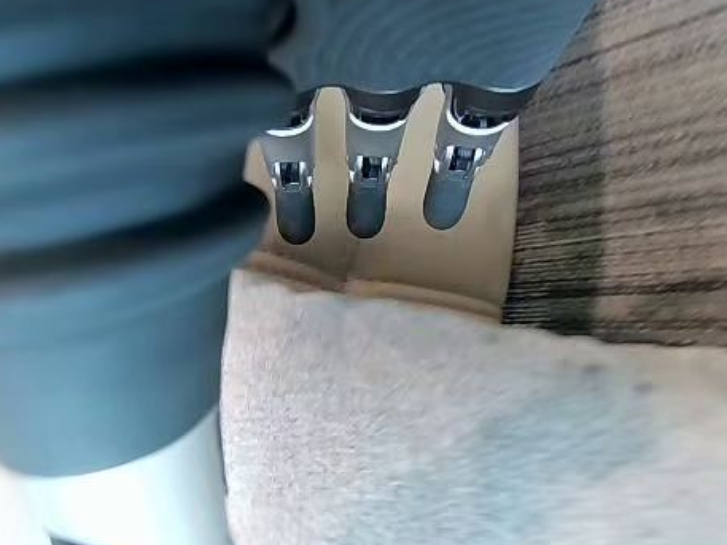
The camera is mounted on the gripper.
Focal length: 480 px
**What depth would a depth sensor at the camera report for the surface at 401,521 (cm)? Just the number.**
16.1

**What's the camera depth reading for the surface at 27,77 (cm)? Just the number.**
4.0

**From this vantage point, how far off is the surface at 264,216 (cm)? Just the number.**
6.8

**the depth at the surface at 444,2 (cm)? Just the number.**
6.6

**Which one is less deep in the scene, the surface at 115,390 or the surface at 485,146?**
surface at 115,390

